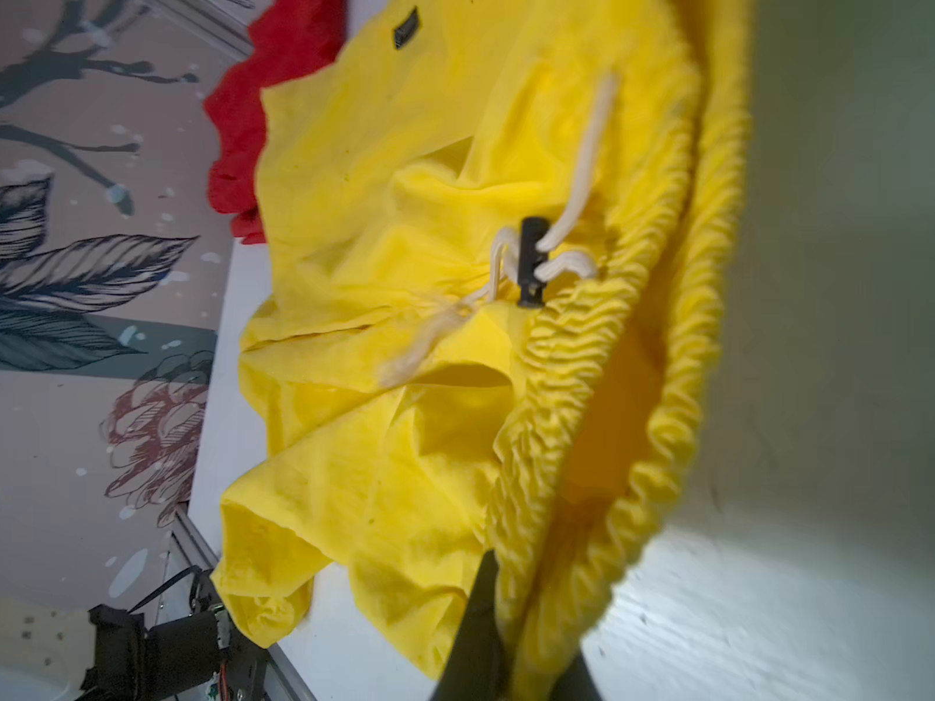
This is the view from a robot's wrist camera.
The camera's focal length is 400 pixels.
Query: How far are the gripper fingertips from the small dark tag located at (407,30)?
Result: Roughly 319 mm.
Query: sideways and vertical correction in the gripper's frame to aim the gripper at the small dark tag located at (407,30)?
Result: Left 72 mm, up 147 mm.
